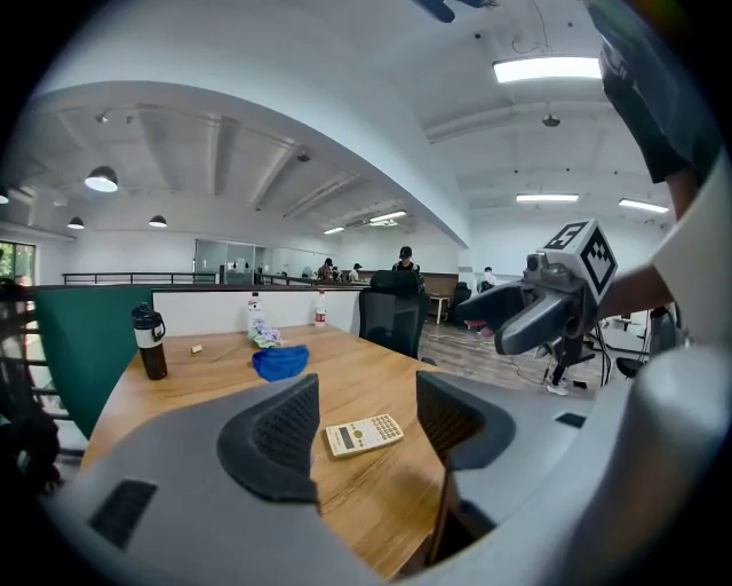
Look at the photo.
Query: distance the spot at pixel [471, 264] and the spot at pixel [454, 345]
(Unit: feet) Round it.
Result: Approximately 8 feet.
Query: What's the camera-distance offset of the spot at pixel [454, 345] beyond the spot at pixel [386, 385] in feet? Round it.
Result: Approximately 8 feet.
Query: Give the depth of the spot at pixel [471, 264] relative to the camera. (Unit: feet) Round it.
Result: Approximately 14 feet.
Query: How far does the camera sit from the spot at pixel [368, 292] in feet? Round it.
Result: Approximately 4 feet.
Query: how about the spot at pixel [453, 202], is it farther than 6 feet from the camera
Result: Yes.
